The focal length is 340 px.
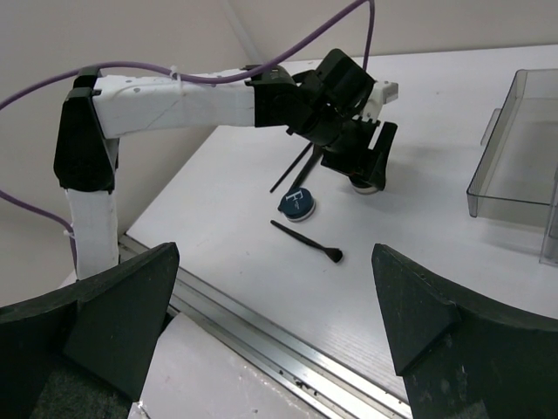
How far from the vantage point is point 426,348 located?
9.1 cm

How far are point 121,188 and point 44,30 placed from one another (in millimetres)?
373

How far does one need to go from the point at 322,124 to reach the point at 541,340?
1.383 ft

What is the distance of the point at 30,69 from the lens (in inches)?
27.26

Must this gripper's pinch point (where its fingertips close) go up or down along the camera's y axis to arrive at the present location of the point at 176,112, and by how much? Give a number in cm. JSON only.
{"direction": "up", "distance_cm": 12.8}

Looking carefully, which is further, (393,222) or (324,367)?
(393,222)

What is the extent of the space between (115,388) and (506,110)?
0.562 meters

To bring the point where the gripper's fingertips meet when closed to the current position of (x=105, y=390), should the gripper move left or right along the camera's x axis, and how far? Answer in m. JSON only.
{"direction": "left", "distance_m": 0.043}

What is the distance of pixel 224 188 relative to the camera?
2.614 feet

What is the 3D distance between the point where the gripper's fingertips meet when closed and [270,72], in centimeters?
32.8

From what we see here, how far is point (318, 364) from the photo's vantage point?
464 millimetres

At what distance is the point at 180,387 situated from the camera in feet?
1.710

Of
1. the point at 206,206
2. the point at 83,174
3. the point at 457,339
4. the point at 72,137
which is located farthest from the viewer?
the point at 206,206

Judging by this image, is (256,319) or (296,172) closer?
(256,319)

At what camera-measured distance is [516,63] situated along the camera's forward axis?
0.652 metres

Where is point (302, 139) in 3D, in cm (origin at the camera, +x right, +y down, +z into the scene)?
(3.7, -15.6, 78.7)

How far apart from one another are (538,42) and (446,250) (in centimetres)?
49.9

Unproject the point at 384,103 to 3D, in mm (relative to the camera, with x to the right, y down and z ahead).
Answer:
(149, -158, 522)

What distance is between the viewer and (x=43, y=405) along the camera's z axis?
7.2 cm

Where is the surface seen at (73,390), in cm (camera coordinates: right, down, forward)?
(-4.9, 4.2, 7.8)

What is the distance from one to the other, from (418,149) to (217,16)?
0.743 metres

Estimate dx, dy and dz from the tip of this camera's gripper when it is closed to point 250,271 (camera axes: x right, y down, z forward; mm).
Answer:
(-59, 95, 465)

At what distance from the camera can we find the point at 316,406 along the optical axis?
1.421 ft

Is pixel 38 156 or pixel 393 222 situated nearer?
pixel 393 222

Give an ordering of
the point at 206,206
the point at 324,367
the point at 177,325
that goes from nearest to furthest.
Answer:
the point at 324,367, the point at 177,325, the point at 206,206

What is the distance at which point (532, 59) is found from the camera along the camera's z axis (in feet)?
2.096

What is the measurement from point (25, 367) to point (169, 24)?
1.011 meters
